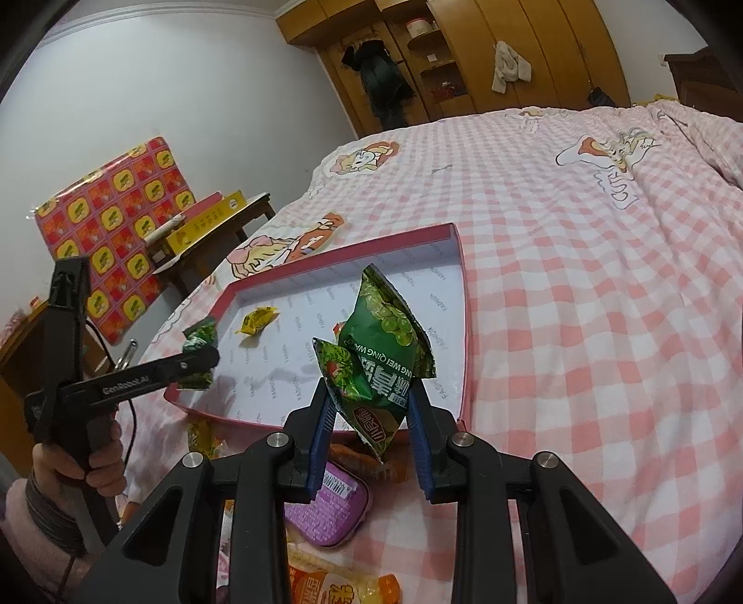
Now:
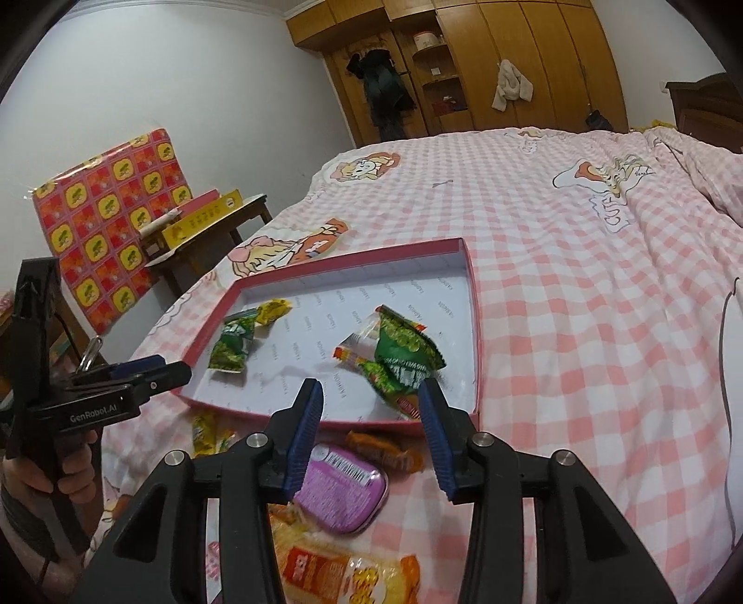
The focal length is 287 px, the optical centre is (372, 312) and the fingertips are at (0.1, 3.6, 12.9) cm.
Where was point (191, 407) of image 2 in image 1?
[188, 414]
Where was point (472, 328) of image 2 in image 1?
[464, 322]
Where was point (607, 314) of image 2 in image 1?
[616, 301]
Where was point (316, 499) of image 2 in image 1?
[298, 510]
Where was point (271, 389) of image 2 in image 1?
[261, 393]
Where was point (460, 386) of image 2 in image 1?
[452, 388]
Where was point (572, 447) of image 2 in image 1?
[572, 456]
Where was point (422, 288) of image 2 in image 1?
[413, 280]
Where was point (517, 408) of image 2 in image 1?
[514, 413]
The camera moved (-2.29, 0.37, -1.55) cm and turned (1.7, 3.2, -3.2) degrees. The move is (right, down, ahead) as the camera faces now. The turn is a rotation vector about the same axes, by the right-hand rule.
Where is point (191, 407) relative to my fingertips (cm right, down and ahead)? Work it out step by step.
In image 1: (188, 414)
Lens distortion: too large to triangulate
Estimated depth: about 24.3 cm
Right of the camera: about -18.9 cm
Down from the camera: about 9.9 cm
Offset = (right, down, depth) - fingertips = (-18.9, 9.9, 24.3) - (0.1, 3.6, 12.9) = (-19.0, 6.3, 11.4) cm
Between the fingers? no
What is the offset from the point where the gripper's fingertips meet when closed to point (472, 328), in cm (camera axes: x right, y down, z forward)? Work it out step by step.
In image 1: (464, 322)
Lens distortion: small
Without the rotation = (464, 322) rotated by (-1.7, -3.2, 3.2) degrees = (446, 335)
Parallax in x = 446 - 472 = -26 px
Pixels from centre = 446 - 372 = 74 px
Depth = (focal length * move right - pixels from centre * move ahead) / parallax = (287 * (-2.29) - 74 * (-1.55)) / (-26) = (-657.23 - (-114.7)) / (-26) = -542.53 / (-26) = 20.9 cm
Right of the camera: about 7.5 cm
Down from the camera: about 1.2 cm
Offset = (right, down, depth) - fingertips = (7.5, 1.2, 20.9) - (0.1, 3.6, 12.9) = (7.4, -2.4, 8.0) cm
Between the fingers? no
